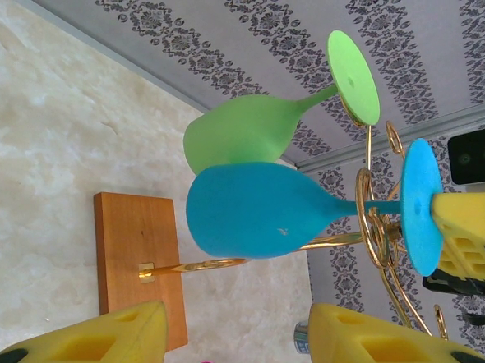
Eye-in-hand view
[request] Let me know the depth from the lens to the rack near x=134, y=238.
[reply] about 425 mm
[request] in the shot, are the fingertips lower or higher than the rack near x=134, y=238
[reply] lower
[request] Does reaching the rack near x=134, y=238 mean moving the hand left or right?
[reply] left
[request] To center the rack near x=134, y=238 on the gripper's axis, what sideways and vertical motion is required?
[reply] left by 136 mm, down by 160 mm
